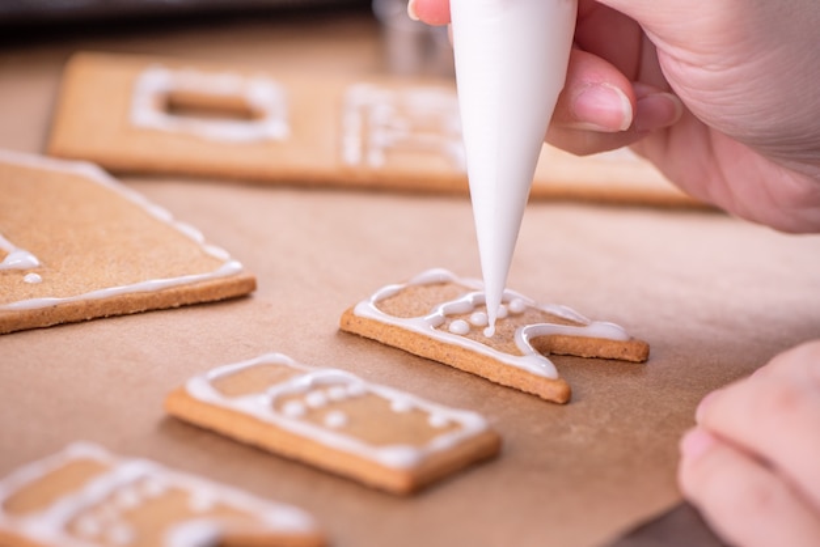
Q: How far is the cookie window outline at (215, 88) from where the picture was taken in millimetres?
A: 383 millimetres.
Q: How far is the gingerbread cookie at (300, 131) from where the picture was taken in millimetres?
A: 366 millimetres.
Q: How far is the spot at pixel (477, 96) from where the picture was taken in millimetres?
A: 260 millimetres.
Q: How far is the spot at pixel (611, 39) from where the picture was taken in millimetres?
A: 306 millimetres.
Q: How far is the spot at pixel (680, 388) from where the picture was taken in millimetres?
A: 269 millimetres.
